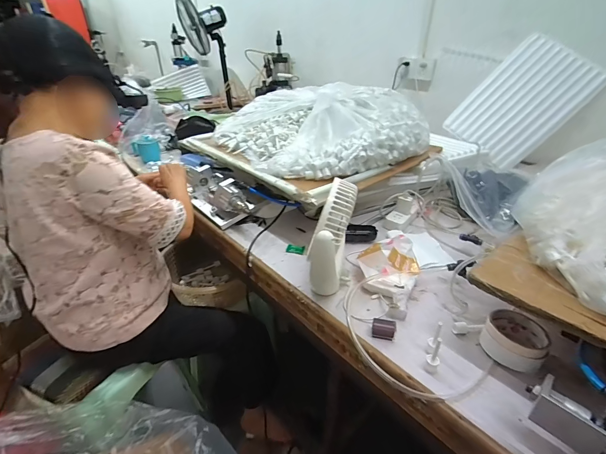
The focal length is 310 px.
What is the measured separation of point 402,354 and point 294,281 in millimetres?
259

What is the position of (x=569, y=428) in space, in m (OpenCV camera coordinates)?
(0.289, 0.218, 0.337)

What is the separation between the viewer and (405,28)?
5.292 feet

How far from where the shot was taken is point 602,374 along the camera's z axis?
38.9cm

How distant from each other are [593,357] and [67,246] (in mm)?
862

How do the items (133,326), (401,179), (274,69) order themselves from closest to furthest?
(133,326) < (401,179) < (274,69)

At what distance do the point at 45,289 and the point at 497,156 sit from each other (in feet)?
5.099

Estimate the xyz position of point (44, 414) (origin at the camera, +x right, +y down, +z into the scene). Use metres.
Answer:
(-0.510, 0.371, 0.614)

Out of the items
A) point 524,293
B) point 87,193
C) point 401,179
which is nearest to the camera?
point 524,293

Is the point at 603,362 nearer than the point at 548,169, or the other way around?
the point at 603,362

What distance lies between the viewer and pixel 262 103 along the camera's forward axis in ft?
3.972

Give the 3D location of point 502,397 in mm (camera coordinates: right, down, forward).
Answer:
(286, 245, 447)

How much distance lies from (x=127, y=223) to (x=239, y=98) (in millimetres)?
2370

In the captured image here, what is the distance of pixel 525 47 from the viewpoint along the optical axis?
3.787 ft

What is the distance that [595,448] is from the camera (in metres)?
0.323

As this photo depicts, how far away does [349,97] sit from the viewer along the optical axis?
41.21 inches

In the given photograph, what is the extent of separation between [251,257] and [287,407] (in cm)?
53.9

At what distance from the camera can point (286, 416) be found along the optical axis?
0.943 meters

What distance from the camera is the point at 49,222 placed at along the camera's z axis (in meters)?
0.583

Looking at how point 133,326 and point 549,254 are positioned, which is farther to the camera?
point 133,326

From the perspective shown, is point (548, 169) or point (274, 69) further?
point (274, 69)

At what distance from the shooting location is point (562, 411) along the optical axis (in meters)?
0.339

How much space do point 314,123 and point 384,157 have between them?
0.708ft
